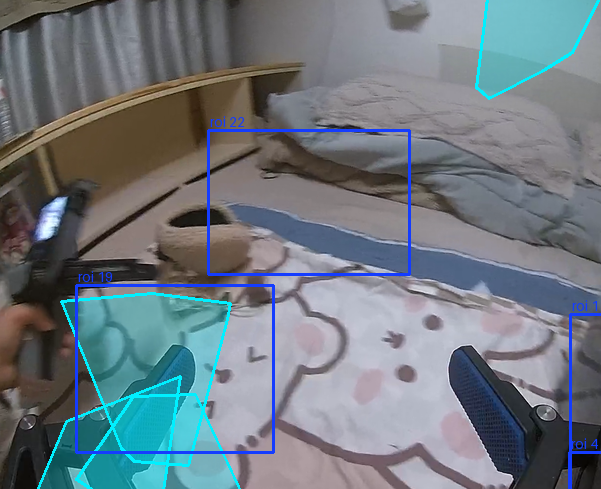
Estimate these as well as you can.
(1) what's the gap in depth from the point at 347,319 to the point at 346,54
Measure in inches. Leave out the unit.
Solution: 23.7
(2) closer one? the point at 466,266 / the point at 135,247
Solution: point at 466,266
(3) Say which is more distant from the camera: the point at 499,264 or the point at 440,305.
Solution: point at 499,264
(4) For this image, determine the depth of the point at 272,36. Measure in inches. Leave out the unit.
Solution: 42.5
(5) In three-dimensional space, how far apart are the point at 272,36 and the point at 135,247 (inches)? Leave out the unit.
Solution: 41.7
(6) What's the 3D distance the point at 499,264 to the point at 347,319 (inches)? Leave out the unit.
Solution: 11.1
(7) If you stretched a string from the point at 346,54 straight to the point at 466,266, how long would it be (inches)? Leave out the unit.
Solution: 37.3
